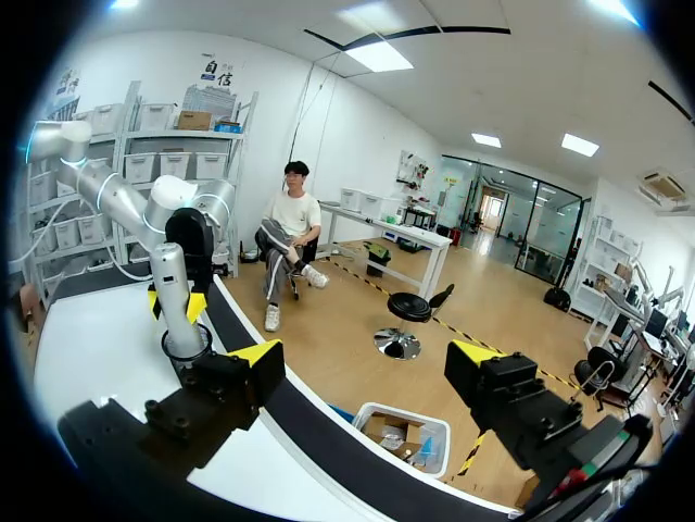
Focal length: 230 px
(1) How far back from the lens is pixel 254,86? No need to be exact.
Solution: Pixel 254,86 sits about 1.8 m away.
(2) Which would the camera see as farther away: pixel 238,419 or pixel 258,162?
Solution: That's pixel 258,162.
(3) Can you tell how far pixel 444,268 is from the camera? No need to be exact.
Solution: Pixel 444,268 sits about 3.8 m away.
(4) Estimate depth: pixel 275,159. No need to be exact.
Solution: That's 2.4 m.
(5) Next, the distance between pixel 419,407 and pixel 275,159. No need to be exact.
Solution: Somewhere around 2.8 m.
(6) What's the range from the camera to pixel 419,407? No need to be exact.
Solution: Looks like 1.1 m.
(7) What's the range from the camera to pixel 283,103? No need to be exact.
Solution: It's about 2.1 m away.
